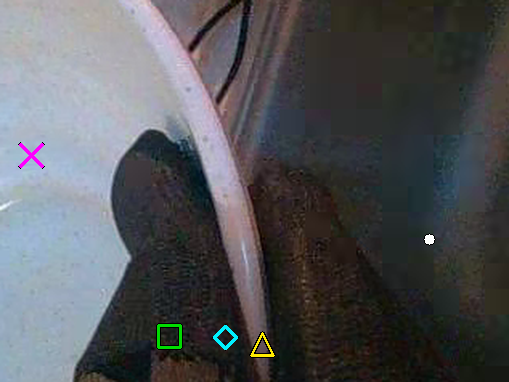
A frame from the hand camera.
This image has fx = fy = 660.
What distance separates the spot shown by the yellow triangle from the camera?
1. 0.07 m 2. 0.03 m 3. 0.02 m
1
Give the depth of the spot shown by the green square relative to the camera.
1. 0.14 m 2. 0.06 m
2
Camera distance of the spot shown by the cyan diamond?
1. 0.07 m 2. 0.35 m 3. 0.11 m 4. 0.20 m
1
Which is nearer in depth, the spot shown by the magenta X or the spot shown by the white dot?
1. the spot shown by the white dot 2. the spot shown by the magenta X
2
